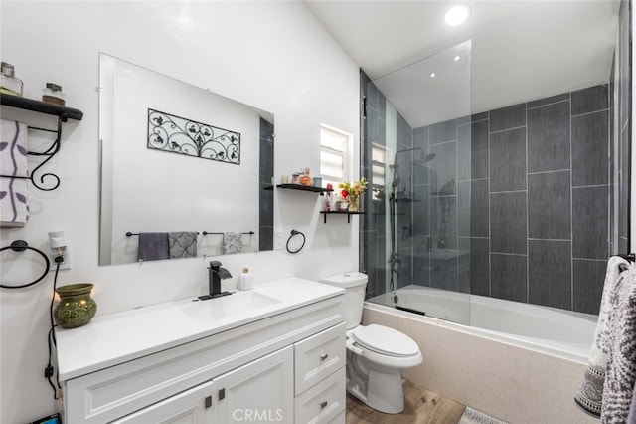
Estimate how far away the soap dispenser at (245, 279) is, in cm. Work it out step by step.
Edge pixels: (245, 266), (245, 290)
Real size ≈ 14.5 cm
Apparent size = 290 - 266 = 24 px
Focal length ≈ 260 px
Distance = focal length × real size / apparent size = 260 × 14.5 / 24 = 157.1 cm
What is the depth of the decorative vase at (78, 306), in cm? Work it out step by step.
Edge pixels: (75, 283), (75, 328)
Real size ≈ 16.6 cm
Apparent size = 328 - 283 = 45 px
Distance = focal length × real size / apparent size = 260 × 16.6 / 45 = 95.9 cm
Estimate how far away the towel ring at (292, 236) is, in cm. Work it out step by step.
Edge pixels: (294, 229), (294, 254)
Real size ≈ 18.2 cm
Apparent size = 254 - 229 = 25 px
Distance = focal length × real size / apparent size = 260 × 18.2 / 25 = 189.3 cm
